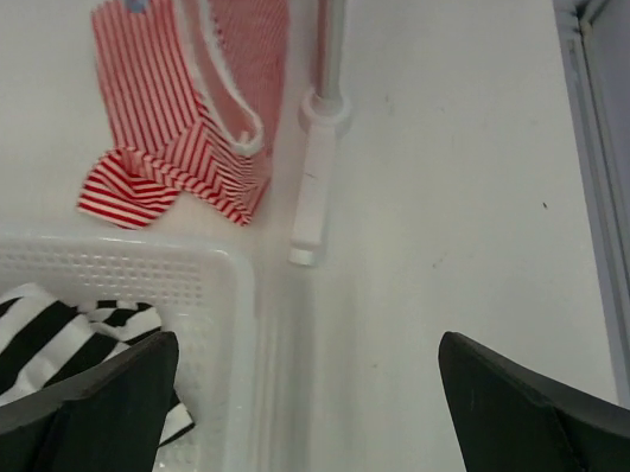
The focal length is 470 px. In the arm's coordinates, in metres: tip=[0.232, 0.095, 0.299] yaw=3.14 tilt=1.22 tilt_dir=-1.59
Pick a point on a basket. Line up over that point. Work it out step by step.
Basket: pixel (197, 281)
Where the gripper would land: (296, 413)
Offset right in the picture: about -0.084 m
Offset up in the picture: about 0.104 m
Picture right, in the arm's axes = (cos(yaw), sin(yaw)) = (cos(3.14), sin(3.14)) = (-1.000, 0.002)
Picture up, in the arm's axes = (-sin(yaw), cos(yaw)) = (-0.002, -1.000)
Move = offset right * picture right + offset up * picture up = -0.084 * (-1.000, 0.002) + 0.104 * (-0.002, -1.000) = (0.084, -0.104) m
Target = tip + move = (0.232, 0.095) + (0.084, -0.104) = (0.316, -0.009) m
Distance to move = sqrt(0.084^2 + (-0.104)^2) = 0.134 m
Lined up before moving (within 0.02 m)? 0.134 >= 0.02, so no
